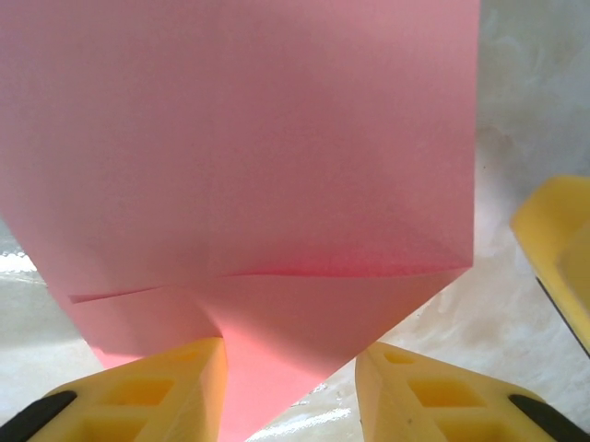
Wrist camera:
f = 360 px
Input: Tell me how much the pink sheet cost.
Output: I can't tell its price from the photo.
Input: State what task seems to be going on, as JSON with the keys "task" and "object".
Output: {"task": "folding", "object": "pink sheet"}
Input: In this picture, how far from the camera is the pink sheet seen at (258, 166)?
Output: About 0.092 metres.
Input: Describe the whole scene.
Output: A large pink sheet that looks like paper lies on a pale, marbled, glossy surface, with its lower part folded over. Two yellow gripper fingers with black parts reach in from the bottom edge, close to the fold. Another yellow object is partly visible at the right edge.
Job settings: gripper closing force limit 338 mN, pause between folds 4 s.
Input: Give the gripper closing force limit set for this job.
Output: 338 mN
